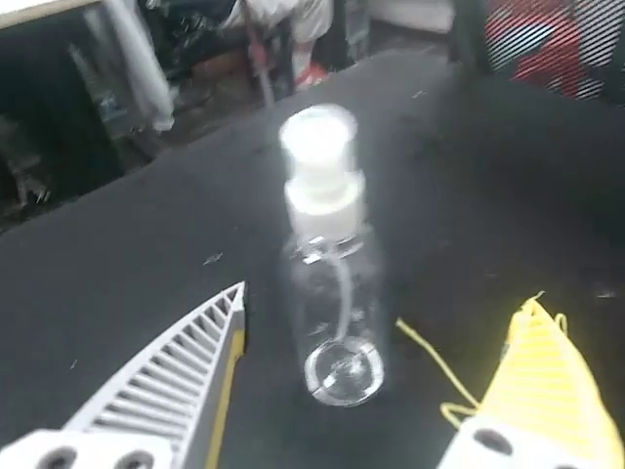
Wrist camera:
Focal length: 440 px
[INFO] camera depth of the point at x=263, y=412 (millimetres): 222
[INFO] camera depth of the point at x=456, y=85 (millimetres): 482
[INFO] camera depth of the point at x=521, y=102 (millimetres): 434
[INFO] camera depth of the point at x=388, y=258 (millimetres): 294
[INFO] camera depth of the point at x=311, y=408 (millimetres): 220
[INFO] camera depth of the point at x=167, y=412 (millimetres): 86
